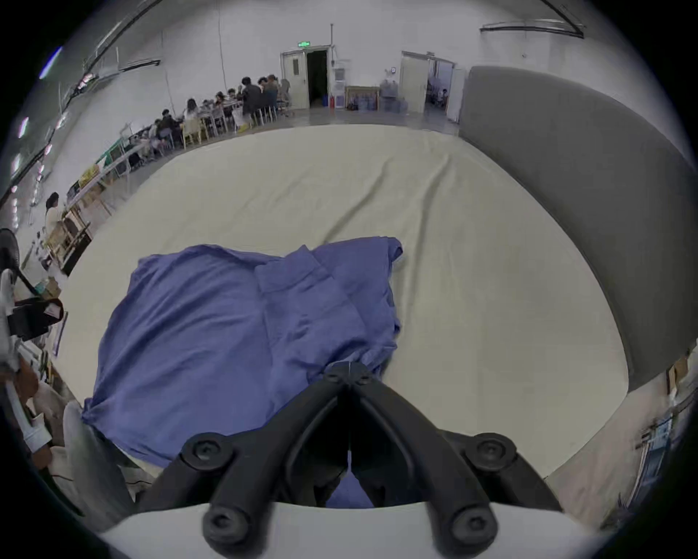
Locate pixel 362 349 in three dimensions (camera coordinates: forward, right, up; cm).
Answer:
(16.6, 1.1, -5.8)

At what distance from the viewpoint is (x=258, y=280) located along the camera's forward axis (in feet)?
0.904

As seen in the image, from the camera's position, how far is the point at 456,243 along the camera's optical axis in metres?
0.341

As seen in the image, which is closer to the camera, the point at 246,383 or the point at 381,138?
the point at 246,383

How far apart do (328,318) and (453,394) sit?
171mm

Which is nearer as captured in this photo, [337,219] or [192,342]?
[192,342]

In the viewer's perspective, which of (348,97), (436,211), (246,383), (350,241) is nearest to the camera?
(246,383)

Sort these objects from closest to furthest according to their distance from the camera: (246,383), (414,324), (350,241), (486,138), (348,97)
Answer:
(246,383) < (414,324) < (350,241) < (486,138) < (348,97)

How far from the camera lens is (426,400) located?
0.630 ft

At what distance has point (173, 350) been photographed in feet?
0.692

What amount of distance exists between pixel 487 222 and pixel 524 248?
0.336 feet

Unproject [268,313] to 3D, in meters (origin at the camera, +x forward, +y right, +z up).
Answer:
(0.249, -0.102, -0.042)

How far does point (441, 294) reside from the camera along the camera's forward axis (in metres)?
0.276

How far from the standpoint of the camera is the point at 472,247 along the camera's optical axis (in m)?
0.336

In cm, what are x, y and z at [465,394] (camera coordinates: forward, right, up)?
(19.1, 13.4, -13.3)

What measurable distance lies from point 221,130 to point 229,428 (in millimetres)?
6102

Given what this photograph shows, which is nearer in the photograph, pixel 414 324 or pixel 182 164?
pixel 414 324

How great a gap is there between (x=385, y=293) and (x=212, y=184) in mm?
636

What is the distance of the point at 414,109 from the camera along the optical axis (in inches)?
192.91

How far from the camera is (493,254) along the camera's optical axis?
32.6cm

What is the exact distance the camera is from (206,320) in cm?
24.4

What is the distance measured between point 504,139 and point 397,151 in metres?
0.529

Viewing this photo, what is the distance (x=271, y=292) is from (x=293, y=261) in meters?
0.054
